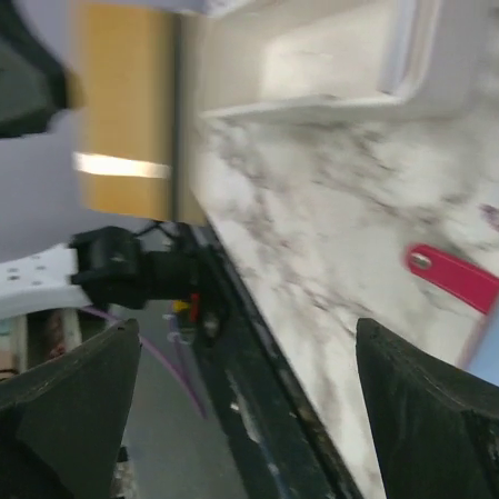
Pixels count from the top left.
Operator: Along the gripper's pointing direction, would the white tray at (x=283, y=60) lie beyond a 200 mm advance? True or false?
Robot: true
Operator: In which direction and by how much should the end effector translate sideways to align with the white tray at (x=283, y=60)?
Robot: About 27 mm to the right.
